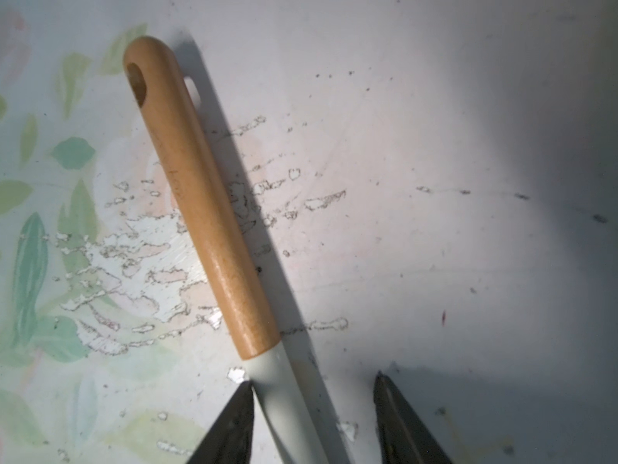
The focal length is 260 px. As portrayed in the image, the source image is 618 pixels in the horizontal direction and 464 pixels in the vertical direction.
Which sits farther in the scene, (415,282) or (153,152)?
(153,152)

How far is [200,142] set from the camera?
9.7cm

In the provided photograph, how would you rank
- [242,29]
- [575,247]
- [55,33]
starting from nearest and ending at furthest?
[575,247]
[242,29]
[55,33]

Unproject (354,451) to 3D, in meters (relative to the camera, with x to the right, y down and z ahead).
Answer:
(0.017, 0.078, 0.097)

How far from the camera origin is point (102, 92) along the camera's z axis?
0.131 meters

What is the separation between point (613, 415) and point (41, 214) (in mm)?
253

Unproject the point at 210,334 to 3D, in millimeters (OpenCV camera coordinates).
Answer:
(-43, 42, 112)

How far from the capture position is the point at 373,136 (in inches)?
3.96

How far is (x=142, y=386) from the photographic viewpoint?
0.119 meters

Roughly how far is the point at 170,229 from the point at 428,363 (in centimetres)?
11.8

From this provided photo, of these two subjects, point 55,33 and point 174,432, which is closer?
point 174,432

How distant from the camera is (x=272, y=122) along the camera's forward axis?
0.358 feet

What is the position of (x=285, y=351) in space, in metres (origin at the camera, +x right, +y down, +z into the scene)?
(-0.010, 0.045, 0.104)

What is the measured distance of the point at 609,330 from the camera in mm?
82

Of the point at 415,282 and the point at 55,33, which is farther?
the point at 55,33

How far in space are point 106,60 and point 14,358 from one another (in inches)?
6.09

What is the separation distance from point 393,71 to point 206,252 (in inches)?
3.67

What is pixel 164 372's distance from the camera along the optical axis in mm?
117

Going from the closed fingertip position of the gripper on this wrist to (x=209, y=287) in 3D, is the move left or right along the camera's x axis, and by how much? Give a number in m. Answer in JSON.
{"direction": "left", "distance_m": 0.044}

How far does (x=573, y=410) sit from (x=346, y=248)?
8.8cm

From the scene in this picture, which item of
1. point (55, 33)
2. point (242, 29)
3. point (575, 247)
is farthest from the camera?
point (55, 33)

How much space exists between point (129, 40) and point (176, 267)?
10.5cm

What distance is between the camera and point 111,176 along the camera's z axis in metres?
0.128

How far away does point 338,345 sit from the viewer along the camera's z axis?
0.100 m

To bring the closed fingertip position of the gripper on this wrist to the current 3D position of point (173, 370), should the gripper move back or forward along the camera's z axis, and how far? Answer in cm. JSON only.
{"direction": "forward", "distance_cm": 2.2}

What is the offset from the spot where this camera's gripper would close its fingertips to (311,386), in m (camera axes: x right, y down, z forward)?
(0.001, 0.003, 0.008)

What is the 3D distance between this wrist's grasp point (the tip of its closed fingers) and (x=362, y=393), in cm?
2.1
